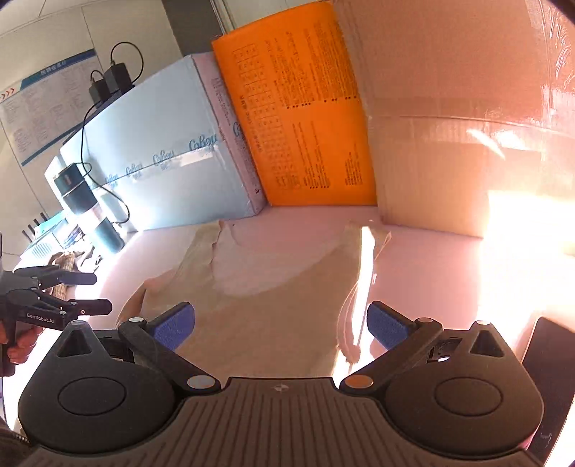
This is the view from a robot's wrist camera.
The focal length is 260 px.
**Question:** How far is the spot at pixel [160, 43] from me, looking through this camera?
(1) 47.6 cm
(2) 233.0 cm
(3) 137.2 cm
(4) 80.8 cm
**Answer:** (2) 233.0 cm

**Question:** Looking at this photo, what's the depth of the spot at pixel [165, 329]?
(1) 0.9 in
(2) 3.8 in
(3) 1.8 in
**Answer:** (2) 3.8 in

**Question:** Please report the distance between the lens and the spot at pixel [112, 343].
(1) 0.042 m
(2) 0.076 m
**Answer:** (2) 0.076 m

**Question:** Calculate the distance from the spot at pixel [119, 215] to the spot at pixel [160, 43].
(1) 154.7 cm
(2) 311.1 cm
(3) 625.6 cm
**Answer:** (2) 311.1 cm

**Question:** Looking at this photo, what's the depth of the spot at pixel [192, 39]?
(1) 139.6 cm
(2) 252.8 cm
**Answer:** (2) 252.8 cm

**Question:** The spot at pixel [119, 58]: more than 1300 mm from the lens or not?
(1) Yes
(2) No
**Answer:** (1) Yes

